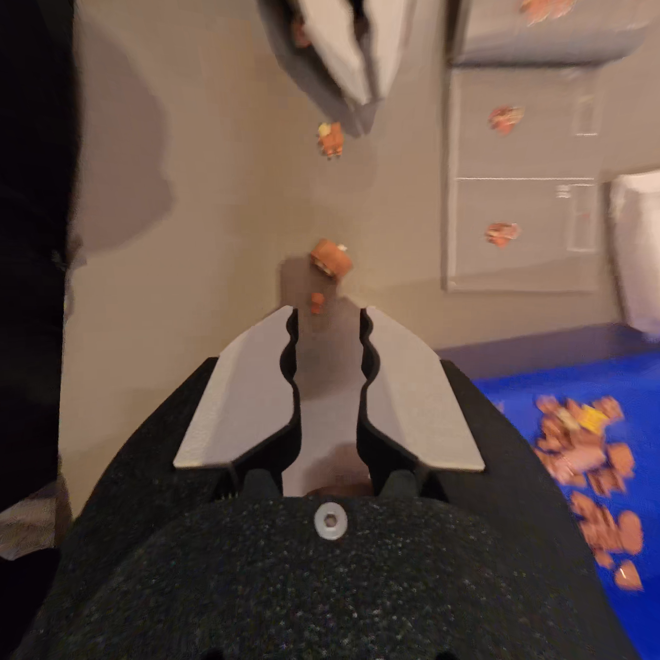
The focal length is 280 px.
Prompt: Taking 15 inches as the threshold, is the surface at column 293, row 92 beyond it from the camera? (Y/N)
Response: N.

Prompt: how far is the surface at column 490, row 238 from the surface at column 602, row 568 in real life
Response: 11.3 inches.

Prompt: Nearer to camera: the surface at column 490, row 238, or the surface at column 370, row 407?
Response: The surface at column 370, row 407.

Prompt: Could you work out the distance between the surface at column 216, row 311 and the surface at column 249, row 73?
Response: 8.0 inches.

